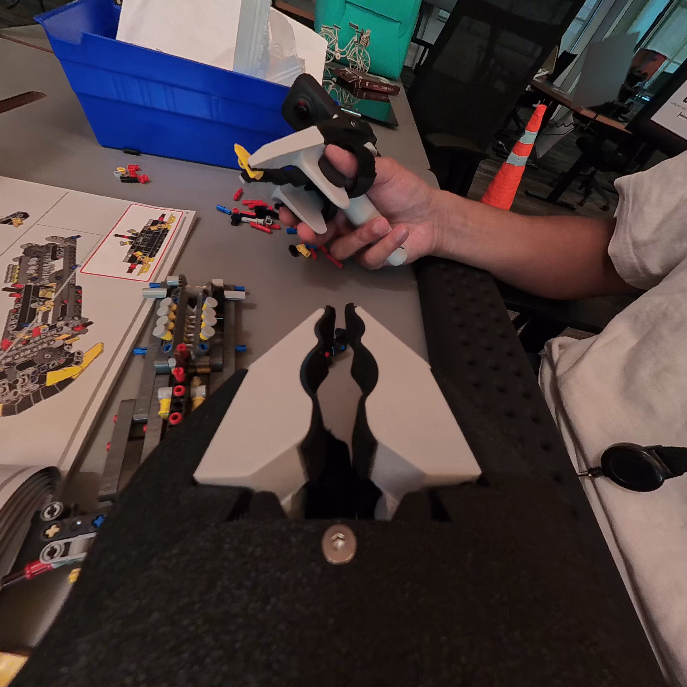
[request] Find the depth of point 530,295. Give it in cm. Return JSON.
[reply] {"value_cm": 39.5}
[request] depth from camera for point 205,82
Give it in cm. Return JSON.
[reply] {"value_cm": 30.3}
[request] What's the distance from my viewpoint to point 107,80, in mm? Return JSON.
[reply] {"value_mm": 292}
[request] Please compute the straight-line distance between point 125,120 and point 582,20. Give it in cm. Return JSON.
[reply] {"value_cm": 735.6}
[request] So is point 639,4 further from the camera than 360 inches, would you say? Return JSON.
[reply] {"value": false}
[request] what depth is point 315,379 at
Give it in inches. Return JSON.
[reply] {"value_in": 4.1}
